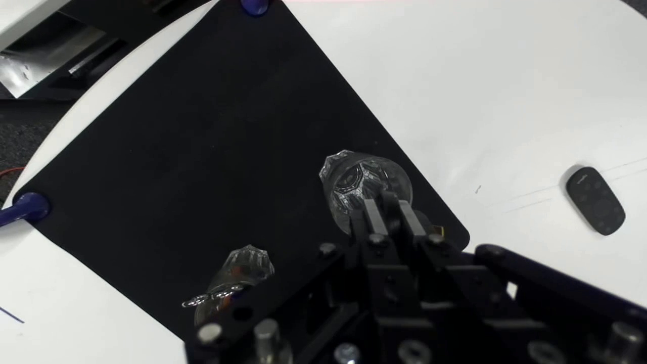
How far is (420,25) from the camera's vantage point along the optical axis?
1.322 ft

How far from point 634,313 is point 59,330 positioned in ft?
1.754

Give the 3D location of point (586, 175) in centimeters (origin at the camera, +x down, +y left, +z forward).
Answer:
(-0.8, -36.7, 47.4)

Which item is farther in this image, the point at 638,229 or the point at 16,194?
the point at 638,229

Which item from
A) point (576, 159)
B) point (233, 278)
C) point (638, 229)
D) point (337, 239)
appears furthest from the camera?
point (638, 229)

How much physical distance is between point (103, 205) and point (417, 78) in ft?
1.293

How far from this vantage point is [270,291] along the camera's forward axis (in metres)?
0.100

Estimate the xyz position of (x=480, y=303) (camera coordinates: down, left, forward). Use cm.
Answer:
(3.1, -4.1, 8.8)

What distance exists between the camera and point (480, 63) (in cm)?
42.3

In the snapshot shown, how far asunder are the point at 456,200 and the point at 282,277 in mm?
403

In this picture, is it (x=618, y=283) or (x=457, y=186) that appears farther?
(x=618, y=283)

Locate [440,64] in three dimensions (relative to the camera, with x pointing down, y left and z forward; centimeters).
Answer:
(-14.0, -14.7, 41.7)

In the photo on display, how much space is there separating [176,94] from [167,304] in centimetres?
25.5

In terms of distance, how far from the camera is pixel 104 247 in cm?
40.4

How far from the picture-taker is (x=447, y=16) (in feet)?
1.329

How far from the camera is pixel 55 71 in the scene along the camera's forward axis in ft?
2.389

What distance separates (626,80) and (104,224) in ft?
2.236

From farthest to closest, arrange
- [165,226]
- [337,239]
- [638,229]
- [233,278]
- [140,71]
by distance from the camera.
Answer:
[638,229] → [337,239] → [165,226] → [140,71] → [233,278]

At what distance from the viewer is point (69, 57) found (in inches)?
28.93

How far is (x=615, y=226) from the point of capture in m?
0.500

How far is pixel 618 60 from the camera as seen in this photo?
451mm

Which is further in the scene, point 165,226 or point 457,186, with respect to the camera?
point 457,186

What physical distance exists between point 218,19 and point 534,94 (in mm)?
395
